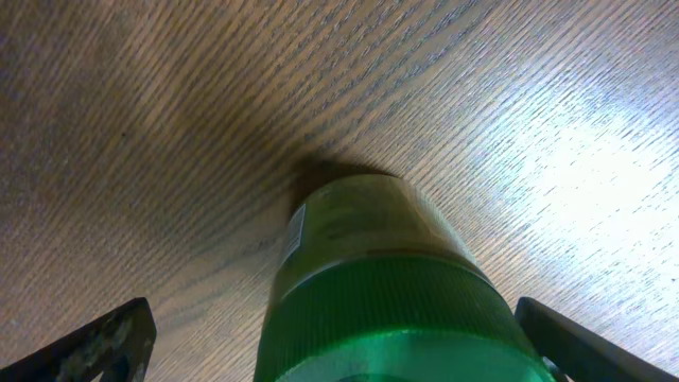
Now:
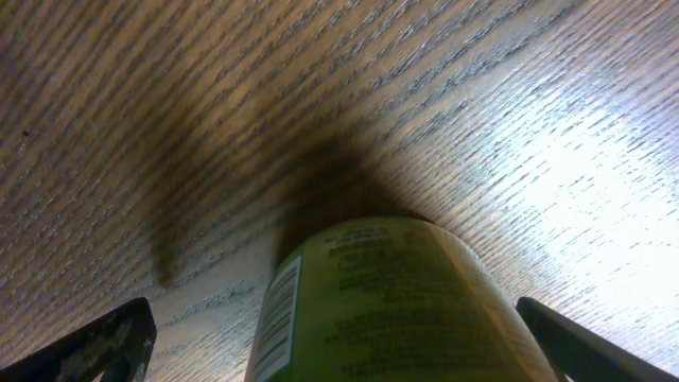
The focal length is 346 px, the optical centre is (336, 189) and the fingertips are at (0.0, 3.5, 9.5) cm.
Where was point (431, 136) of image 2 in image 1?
[390, 118]
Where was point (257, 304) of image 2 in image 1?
[278, 250]
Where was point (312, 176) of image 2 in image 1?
[312, 152]
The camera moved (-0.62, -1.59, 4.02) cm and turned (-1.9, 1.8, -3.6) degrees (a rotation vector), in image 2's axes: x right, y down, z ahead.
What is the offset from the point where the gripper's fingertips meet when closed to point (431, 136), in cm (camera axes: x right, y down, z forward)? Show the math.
Match in image 1: (390, 118)
Lens distortion: small
With the camera's turn undone = (390, 118) rotated by (1.9, -1.8, 3.6) degrees = (384, 110)
Parallax in x = 384 - 431 = -47 px
Pixels from centre = 384 - 336 = 48 px
Depth = (focal length × move right - pixels from centre × move ahead) / parallax = (346 × (-0.62) - 48 × 4.02) / (-47) = (-214.52 - 192.96) / (-47) = -407.48 / (-47) = 8.7 cm
Right of the camera = (x - centre x) × depth / focal length = (431 - 336) × 8.7 / 346 = 2.4 cm
Down from the camera = (y - centre y) × depth / focal length = (136 - 189) × 8.7 / 346 = -1.3 cm
From the fingertips = (right, down, depth) - fingertips = (2.4, -1.3, 8.7) - (0.0, 3.5, 9.5) = (2.4, -4.8, -0.8) cm
Between the fingers? no
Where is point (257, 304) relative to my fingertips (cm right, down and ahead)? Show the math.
Match in image 1: (278, 250)
Lens distortion: small
With the camera's turn undone = (278, 250) rotated by (1.9, -1.8, 3.6) degrees = (264, 234)
Parallax in y = 234 - 304 = -70 px
Pixels from centre = 234 - 189 = 45 px
Depth = (focal length × move down - pixels from centre × move ahead) / parallax = (346 × (-1.59) - 45 × 4.02) / (-70) = (-550.14 - 180.9) / (-70) = -731.04 / (-70) = 10.4 cm
Right of the camera = (x - centre x) × depth / focal length = (257 - 336) × 10.4 / 346 = -2.4 cm
Down from the camera = (y - centre y) × depth / focal length = (304 - 189) × 10.4 / 346 = 3.5 cm
From the fingertips = (right, down, depth) - fingertips = (-2.4, 3.5, 10.4) - (0.0, 3.5, 9.5) = (-2.4, 0.0, 0.9) cm
Between the fingers? maybe
